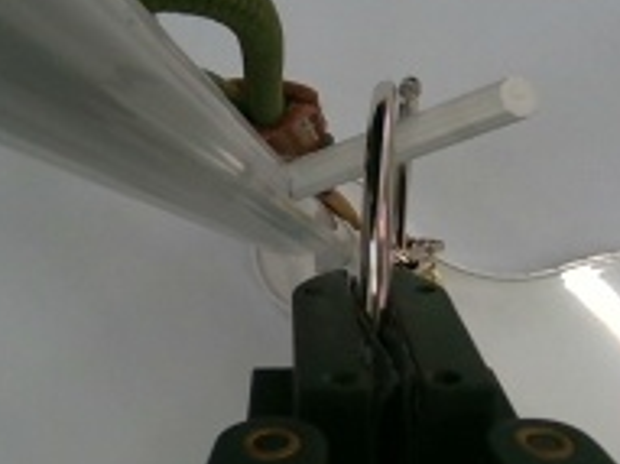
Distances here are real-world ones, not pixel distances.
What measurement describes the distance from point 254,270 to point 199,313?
29 millimetres

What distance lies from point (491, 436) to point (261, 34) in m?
0.068

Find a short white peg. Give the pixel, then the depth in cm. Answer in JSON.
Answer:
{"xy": [430, 128], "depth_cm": 9.9}

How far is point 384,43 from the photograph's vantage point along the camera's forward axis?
0.933 feet

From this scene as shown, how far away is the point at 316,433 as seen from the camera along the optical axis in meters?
0.073

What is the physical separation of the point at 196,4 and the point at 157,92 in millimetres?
20

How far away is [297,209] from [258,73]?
0.045 m

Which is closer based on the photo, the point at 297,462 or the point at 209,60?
the point at 297,462

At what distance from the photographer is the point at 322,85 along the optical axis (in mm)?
287

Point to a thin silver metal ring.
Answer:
(381, 193)

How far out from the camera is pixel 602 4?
0.889 ft

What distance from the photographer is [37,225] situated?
0.995 feet

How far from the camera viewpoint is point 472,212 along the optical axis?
272 millimetres

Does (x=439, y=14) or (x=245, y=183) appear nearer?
(x=245, y=183)

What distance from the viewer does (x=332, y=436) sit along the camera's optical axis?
7.9cm

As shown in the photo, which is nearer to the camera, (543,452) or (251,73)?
(543,452)

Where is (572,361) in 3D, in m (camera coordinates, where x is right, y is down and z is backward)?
(0.097, 0.048, -0.259)

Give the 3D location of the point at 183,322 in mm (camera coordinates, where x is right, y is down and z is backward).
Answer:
(-52, 38, -288)

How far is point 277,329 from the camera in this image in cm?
28.1
